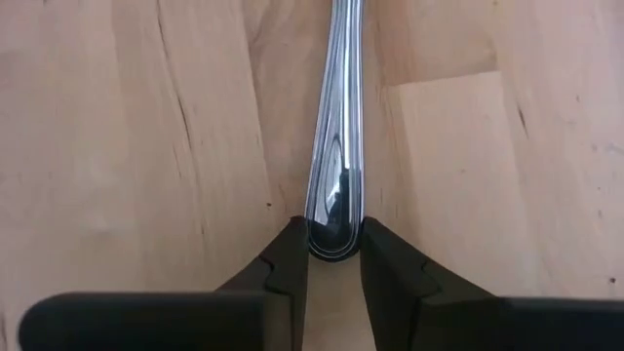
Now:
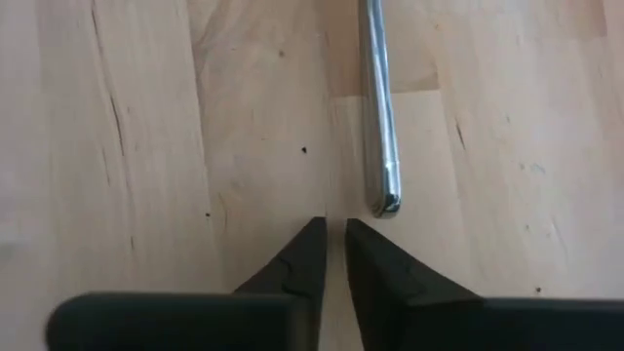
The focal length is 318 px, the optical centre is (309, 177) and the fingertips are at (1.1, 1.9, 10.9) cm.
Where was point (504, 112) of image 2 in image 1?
[573, 91]
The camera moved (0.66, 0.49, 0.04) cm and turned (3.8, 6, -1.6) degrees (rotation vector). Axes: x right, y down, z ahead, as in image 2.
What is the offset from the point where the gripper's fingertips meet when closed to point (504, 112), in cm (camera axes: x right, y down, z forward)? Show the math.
Match in image 1: (573, 91)
Lens distortion: small
Without the rotation = (573, 91) rotated by (-3.8, -6, 1.6) degrees = (520, 125)
Shift in x = 520 - 504 = 16 px
Pixels from centre = 520 - 309 = 211 px
Depth = (focal length * move right - pixels from centre * move ahead) / shift = (318 * 0.66 - 211 * 0.04) / 16 = (209.88 - 8.44) / 16 = 201.44 / 16 = 12.6 cm
Right of the camera = (x - centre x) * depth / focal length = (504 - 309) * 12.6 / 318 = 7.7 cm
Down from the camera = (y - centre y) * depth / focal length = (112 - 177) * 12.6 / 318 = -2.6 cm
From the fingertips = (right, down, depth) - fingertips = (7.7, -2.6, 12.6) - (1.1, 1.9, 10.9) = (6.6, -4.5, 1.7) cm
Between the fingers? no
